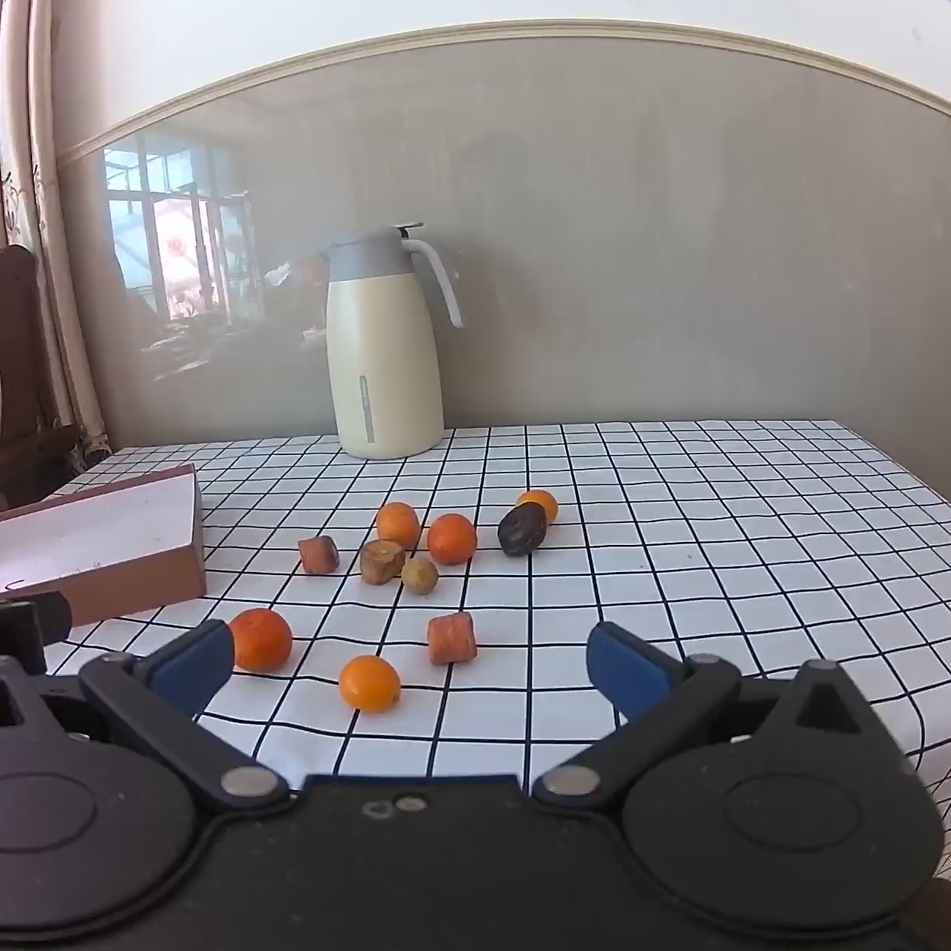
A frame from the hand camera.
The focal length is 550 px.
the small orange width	1.4 inches
